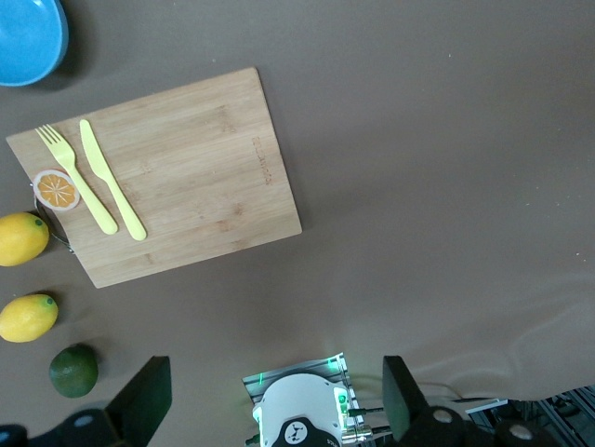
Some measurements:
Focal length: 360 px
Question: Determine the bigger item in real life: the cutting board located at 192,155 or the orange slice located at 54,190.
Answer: The cutting board

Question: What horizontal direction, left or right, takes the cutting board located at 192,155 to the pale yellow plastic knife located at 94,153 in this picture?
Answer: Left

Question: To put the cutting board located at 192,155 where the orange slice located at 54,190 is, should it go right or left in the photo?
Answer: Left

